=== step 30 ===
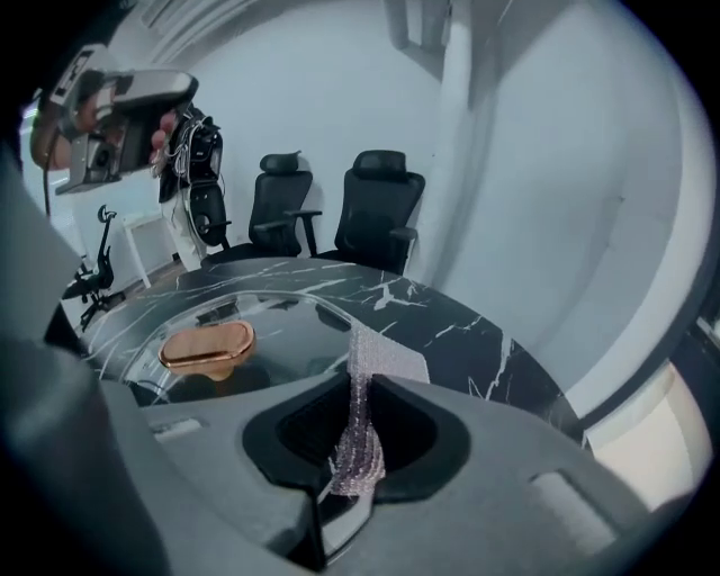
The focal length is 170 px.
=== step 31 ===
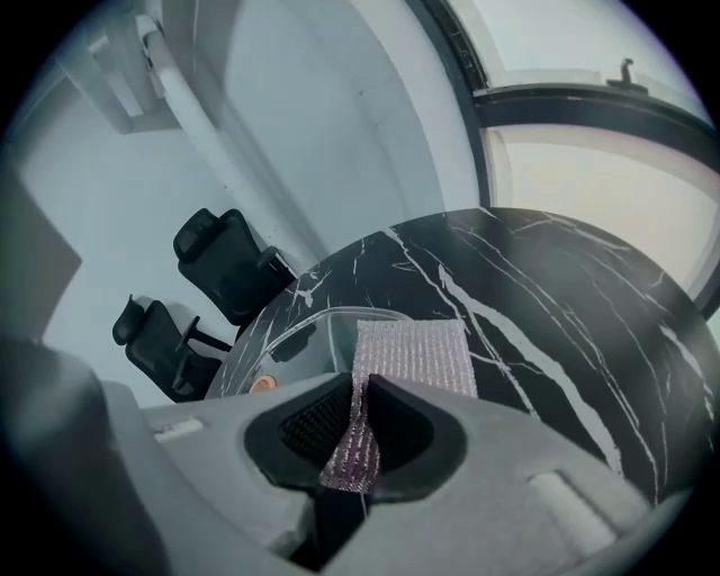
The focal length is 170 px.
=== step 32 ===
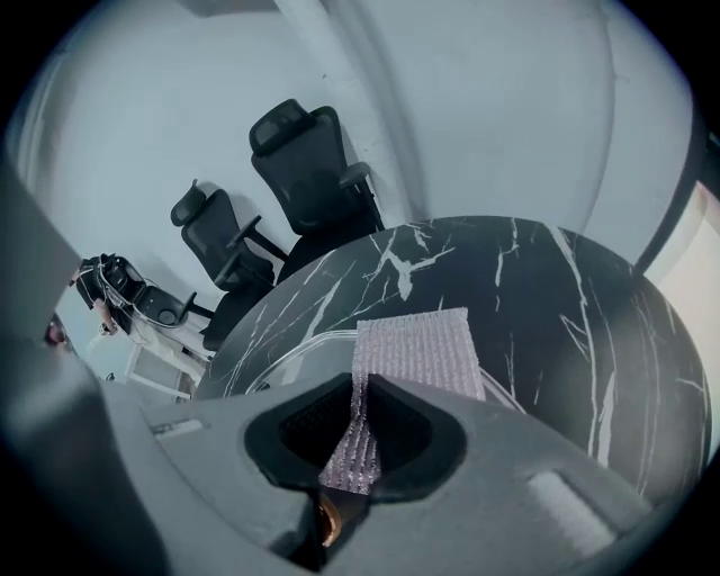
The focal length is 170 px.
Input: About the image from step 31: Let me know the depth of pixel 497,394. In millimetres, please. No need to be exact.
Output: ~97 mm.
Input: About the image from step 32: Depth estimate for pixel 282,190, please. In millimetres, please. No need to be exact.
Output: ~825 mm.
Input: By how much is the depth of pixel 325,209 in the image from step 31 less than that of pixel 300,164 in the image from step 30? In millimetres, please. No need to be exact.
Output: 393 mm.
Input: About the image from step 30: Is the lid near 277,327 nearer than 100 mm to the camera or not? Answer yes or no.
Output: No.
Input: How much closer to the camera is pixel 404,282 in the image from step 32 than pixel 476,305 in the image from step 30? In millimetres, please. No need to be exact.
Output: 586 mm.
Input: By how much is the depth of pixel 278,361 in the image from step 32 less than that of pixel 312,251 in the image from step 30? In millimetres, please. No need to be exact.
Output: 850 mm.
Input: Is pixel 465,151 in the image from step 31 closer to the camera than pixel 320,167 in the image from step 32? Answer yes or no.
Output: Yes.
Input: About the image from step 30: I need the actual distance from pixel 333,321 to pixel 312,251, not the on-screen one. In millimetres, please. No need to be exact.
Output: ~910 mm.
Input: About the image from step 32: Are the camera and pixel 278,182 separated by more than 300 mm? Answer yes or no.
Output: Yes.
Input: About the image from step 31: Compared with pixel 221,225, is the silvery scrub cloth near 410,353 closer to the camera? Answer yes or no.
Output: Yes.
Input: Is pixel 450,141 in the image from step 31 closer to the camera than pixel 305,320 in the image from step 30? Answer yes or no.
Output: No.
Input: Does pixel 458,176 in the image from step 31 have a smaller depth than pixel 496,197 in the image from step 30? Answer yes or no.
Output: Yes.
